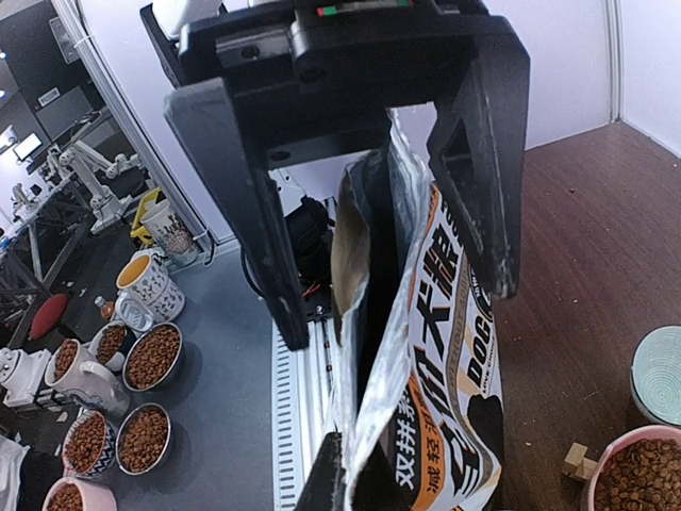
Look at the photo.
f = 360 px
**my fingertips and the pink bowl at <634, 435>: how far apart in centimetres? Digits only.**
30.8

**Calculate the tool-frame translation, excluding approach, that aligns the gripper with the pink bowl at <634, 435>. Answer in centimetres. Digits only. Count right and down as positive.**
[25.7, 15.2]

